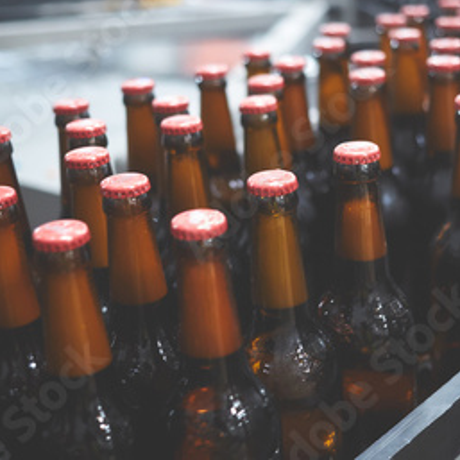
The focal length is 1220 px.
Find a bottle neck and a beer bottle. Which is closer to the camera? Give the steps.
Bottle neck: pixel (72, 317), depth ≈ 59.9 cm
Beer bottle: pixel (366, 303), depth ≈ 73.2 cm
Depths: 59.9 < 73.2
Closer to the camera: bottle neck
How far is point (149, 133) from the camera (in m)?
0.834
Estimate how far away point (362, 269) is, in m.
0.725
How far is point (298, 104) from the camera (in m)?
0.882
